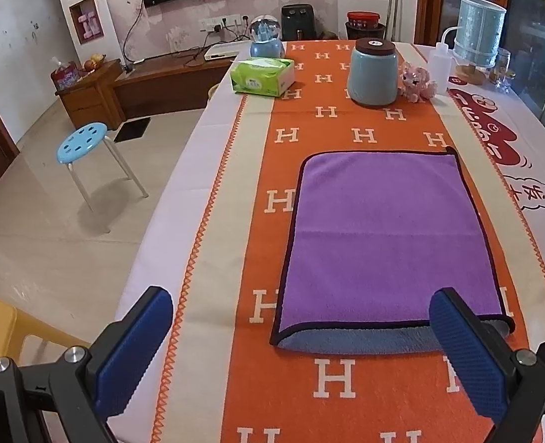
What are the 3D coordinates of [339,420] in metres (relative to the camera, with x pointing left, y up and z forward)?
(-0.066, -0.212, 0.271)

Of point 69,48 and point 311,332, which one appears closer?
point 311,332

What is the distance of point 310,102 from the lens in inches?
26.06

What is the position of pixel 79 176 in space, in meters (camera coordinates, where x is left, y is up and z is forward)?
(1.424, 0.305, 1.921)

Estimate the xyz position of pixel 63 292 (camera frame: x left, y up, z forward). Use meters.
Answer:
(1.113, -0.387, 1.323)

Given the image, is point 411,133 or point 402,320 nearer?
point 402,320

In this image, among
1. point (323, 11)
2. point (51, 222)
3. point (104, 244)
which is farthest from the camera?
point (323, 11)

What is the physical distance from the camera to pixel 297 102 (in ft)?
2.191

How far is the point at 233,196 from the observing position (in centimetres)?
49.8

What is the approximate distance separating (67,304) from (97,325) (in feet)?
0.847

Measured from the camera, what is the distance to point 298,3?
181.9 centimetres

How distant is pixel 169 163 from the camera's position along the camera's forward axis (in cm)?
183.4

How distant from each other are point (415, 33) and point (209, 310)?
1871 millimetres

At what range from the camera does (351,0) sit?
1675mm

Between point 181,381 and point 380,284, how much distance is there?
0.271 m

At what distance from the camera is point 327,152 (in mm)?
531

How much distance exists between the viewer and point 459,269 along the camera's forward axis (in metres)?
0.353

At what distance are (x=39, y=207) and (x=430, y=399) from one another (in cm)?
244.2

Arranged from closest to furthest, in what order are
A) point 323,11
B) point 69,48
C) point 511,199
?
point 511,199 < point 323,11 < point 69,48

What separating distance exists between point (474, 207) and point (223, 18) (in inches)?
89.75

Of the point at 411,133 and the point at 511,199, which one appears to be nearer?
the point at 511,199

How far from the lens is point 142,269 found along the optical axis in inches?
16.83

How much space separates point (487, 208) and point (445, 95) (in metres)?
0.393
